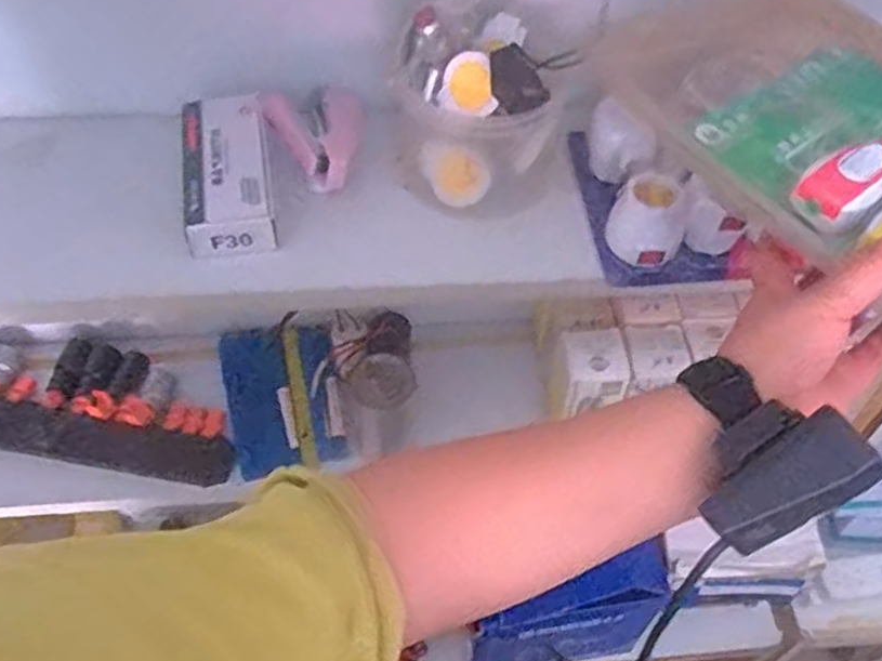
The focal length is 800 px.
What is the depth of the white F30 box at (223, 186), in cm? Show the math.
Opposite edges: (217, 98), (232, 256)
Physical size ~ 11.0 cm
Size in the image = sqrt((232 - 217)**2 + (256 - 98)**2) = 159 px
Depth = focal length * physical size / size in the image = 800 * 11.0 / 159 = 55.3 cm
